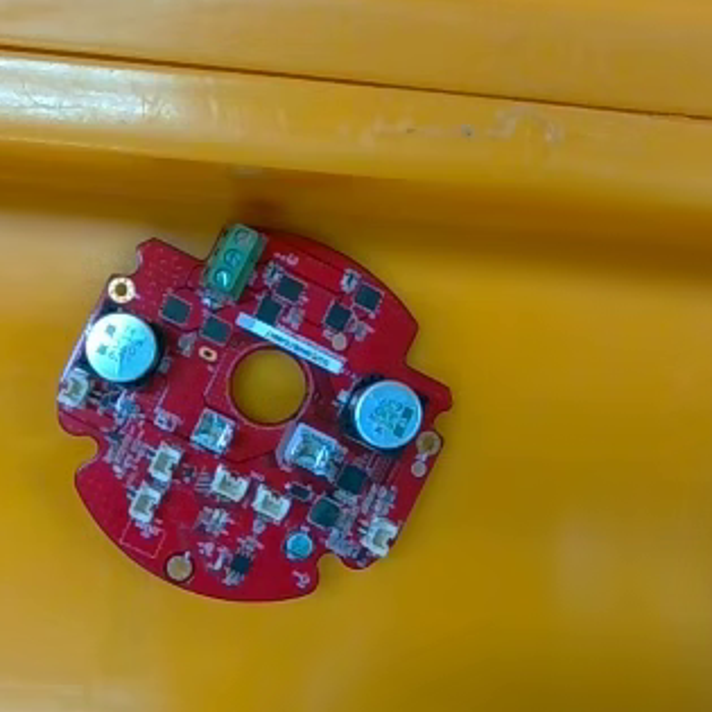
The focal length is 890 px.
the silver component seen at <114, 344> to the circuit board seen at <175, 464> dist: 33 mm
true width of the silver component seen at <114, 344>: 16 mm
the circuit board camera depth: 213 mm
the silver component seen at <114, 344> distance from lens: 198 mm
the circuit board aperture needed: 89 mm
